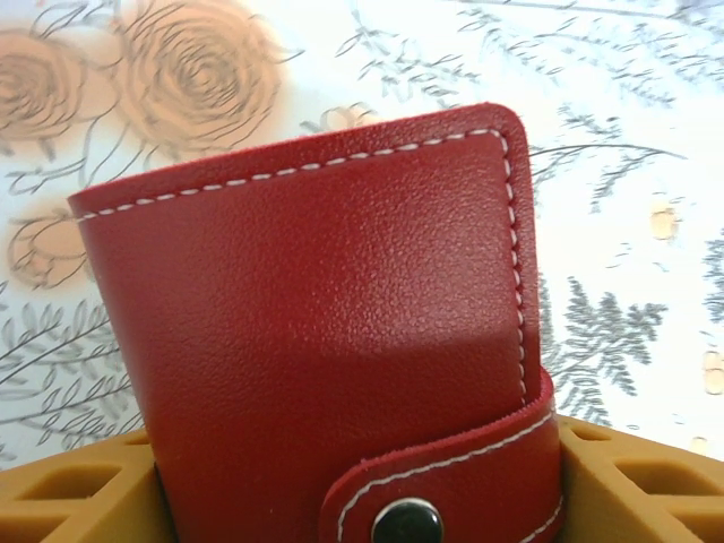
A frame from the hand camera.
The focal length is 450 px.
Q1. Farther one, the surface at (525, 89) or the surface at (690, 462)? Format: JSON
A1. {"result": "surface at (525, 89)"}

Q2. What is the depth value of the wallet at (339, 339), in mm? A rough figure will do. Format: JSON
A2. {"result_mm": 58}

Q3. Of the surface at (677, 39) and the metal snap at (407, 523), is the latter farther from the camera? Format: JSON
A3. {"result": false}

Q4. distance from camera to the surface at (467, 61), in mm? A rough figure will do. Format: JSON
A4. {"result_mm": 134}

Q5. In terms of depth, which comes first from the camera: the surface at (384, 49) or the surface at (533, 505)? Format: JSON
A5. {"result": "surface at (533, 505)"}

Q6. In this image, is the surface at (229, 497) over 100 mm away from the camera? Format: JSON
A6. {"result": false}

Q7. How far is it from the metal snap at (407, 523) over to the surface at (525, 89), in mm? A rough figure will do. Format: JSON
A7. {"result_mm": 130}

